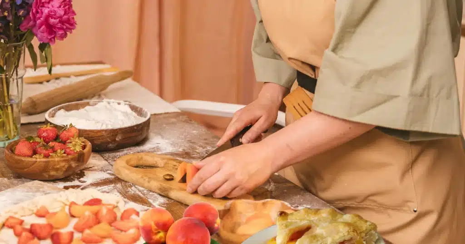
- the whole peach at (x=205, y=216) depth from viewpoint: 1.3 m
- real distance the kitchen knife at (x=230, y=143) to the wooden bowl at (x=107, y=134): 0.3 m
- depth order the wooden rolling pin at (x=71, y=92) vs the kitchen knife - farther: the wooden rolling pin
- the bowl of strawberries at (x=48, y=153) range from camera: 1.6 m
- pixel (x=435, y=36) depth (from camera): 1.4 m
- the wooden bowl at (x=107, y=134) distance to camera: 1.7 m
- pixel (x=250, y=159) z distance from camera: 1.5 m
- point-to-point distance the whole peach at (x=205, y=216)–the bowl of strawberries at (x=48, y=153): 0.4 m
